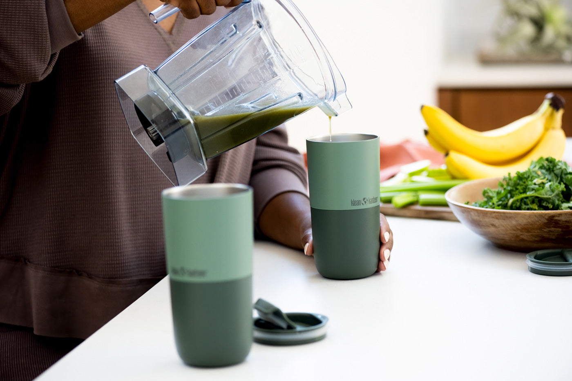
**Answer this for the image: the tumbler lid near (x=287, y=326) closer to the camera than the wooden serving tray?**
Yes.

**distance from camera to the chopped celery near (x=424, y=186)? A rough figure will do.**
Looks like 1334 mm.

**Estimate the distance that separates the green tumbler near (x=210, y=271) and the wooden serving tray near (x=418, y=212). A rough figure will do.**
Around 529 mm.

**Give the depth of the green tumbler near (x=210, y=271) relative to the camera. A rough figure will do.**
811 mm from the camera.

